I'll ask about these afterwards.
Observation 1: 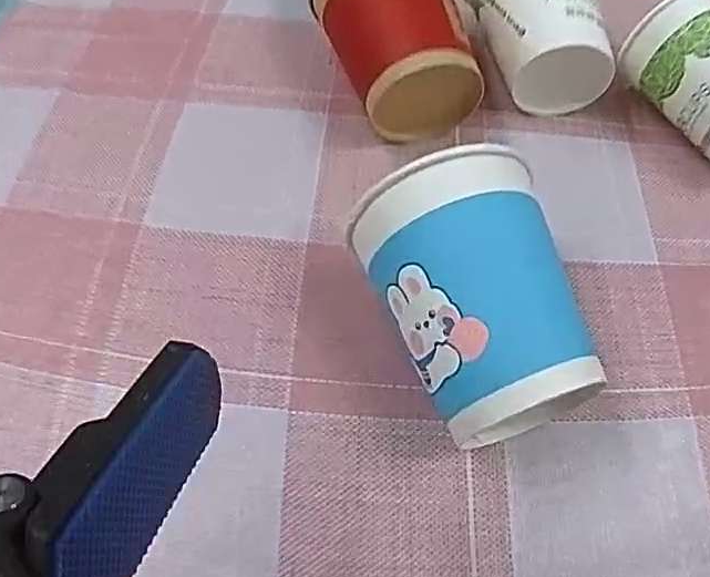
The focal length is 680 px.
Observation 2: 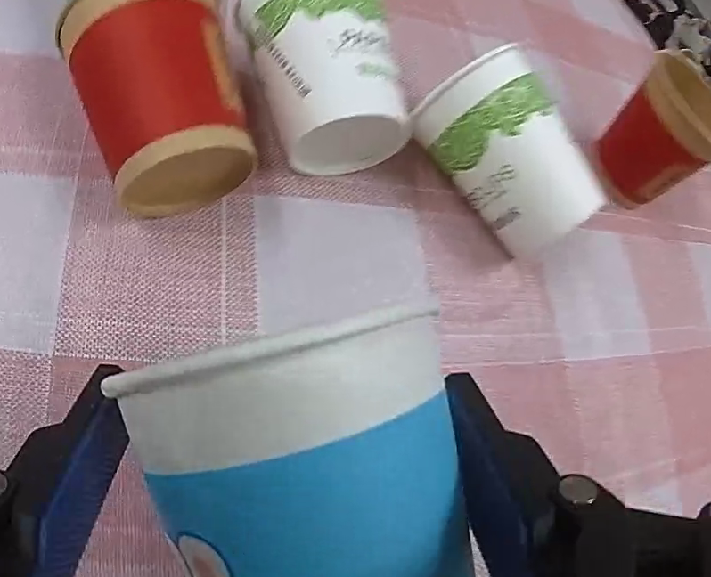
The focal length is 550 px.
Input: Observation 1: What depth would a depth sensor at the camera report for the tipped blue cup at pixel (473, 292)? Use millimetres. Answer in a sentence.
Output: It's about 204 mm away.
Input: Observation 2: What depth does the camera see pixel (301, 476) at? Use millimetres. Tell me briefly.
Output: Maybe 80 mm.
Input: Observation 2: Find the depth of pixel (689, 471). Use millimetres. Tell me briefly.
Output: Close to 259 mm.
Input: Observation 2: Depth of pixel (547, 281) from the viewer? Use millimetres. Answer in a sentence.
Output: Its depth is about 271 mm.
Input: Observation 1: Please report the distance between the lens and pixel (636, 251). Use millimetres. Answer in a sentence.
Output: I'd say 285 mm.
